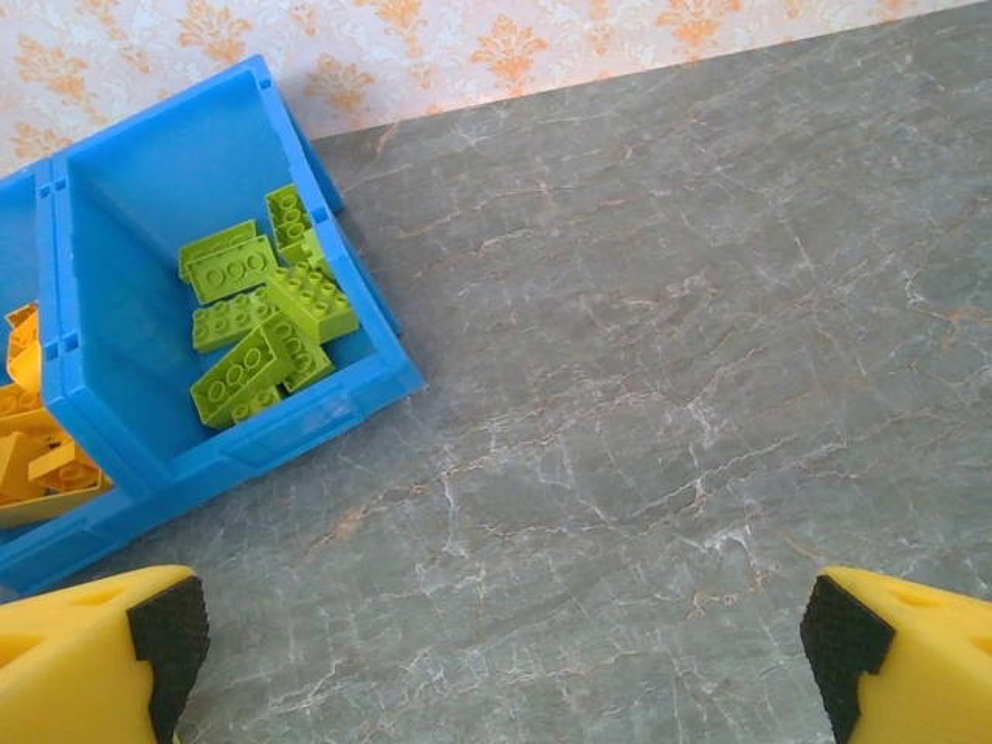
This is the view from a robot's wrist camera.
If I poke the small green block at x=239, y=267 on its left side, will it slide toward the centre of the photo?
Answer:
yes
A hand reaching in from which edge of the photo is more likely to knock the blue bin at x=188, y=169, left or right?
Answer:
left
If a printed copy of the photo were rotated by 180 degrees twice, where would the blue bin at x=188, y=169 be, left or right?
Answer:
left
